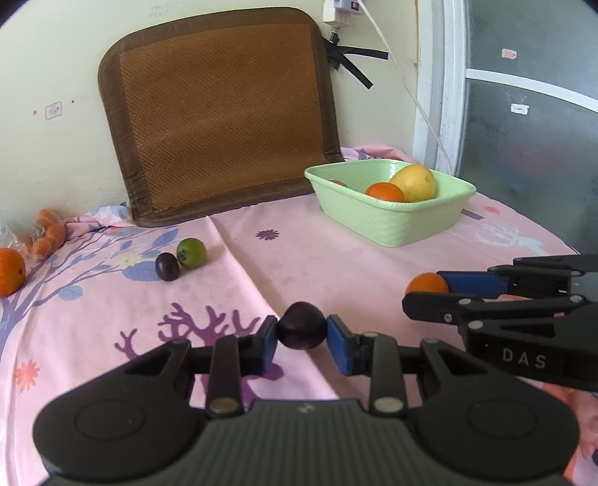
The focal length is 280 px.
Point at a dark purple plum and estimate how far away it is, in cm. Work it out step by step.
Location: (301, 331)
Endpoints: (287, 347), (317, 308)
Size in the image = √((317 - 287)² + (347 - 308)²) = 49 px
Actual size ≈ 2.7 cm
Distance = focal length · actual size / size in the image = 280 · 2.7 / 49 = 15.4 cm
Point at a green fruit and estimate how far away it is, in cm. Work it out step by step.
Location: (191, 252)
Endpoints: (186, 238), (197, 268)
Size in the image = √((197 - 186)² + (268 - 238)²) = 32 px
Actual size ≈ 2.9 cm
Distance = focal length · actual size / size in the image = 280 · 2.9 / 32 = 25.4 cm
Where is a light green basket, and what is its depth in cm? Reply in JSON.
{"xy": [392, 221], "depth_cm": 24.5}
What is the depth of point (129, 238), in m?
0.32
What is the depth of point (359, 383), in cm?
14.6
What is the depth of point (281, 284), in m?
0.23
